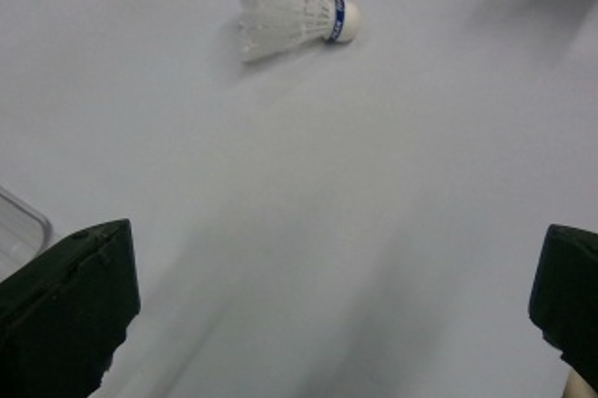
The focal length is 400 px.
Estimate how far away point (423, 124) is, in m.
0.247
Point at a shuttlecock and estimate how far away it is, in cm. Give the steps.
Position in the image: (299, 24)
Edge pixels: (241, 31), (358, 31)
Size in pixels = 358 - 241 = 117 px
Real size: about 7.8 cm
Depth = focal length * real size / size in pixels = 400 * 7.8 / 117 = 26.7 cm
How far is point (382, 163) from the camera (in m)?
0.234
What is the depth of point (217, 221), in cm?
21.9
